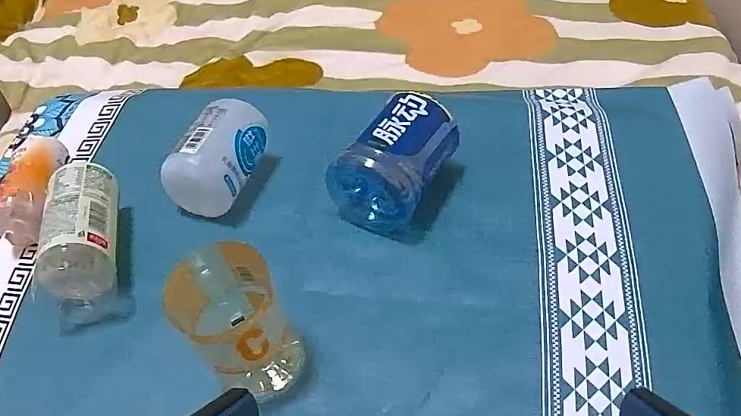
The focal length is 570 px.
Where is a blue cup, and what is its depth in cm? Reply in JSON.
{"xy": [395, 174], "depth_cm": 34.8}
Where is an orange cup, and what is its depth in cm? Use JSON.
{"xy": [221, 306], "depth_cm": 27.1}
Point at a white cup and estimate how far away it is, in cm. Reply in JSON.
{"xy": [215, 167], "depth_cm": 36.3}
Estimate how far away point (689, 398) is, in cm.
31.7
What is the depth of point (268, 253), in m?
0.38
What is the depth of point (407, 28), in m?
0.86
